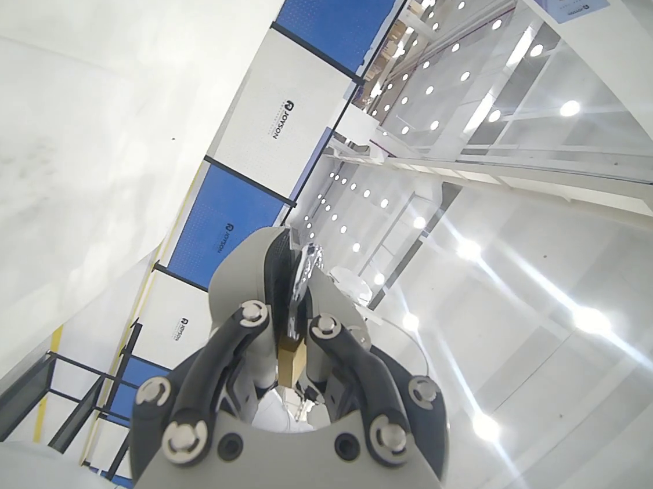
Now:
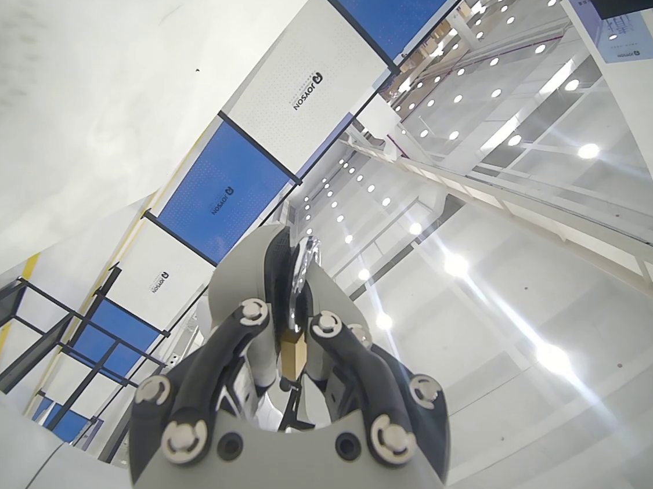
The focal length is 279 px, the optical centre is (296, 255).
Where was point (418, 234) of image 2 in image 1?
[423, 227]
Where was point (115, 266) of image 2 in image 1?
[136, 322]
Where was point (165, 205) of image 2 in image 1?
[172, 254]
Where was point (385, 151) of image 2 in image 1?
[372, 156]
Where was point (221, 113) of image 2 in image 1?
[207, 157]
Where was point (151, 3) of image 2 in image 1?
[125, 107]
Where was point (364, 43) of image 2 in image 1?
[325, 64]
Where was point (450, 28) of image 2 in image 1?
[405, 27]
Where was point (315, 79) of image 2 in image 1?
[287, 107]
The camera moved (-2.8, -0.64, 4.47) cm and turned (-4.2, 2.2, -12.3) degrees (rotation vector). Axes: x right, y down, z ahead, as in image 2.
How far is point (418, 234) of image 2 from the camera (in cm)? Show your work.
Same point in image 1: (423, 227)
Lens distortion: small
With the camera's turn undone = (423, 227) rotated by (4.2, -2.2, 12.3) degrees = (416, 233)
Shift in x = 416 − 418 = -2 px, too small to triangulate
Depth by eye ≈ 931.1 cm
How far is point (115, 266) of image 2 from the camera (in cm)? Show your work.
Same point in image 1: (136, 322)
Lens distortion: small
With the camera's turn undone = (136, 322) rotated by (4.2, -2.2, 12.3) degrees = (115, 265)
Shift in y = 265 − 266 = -1 px, too small to triangulate
Depth by eye ≈ 396.2 cm
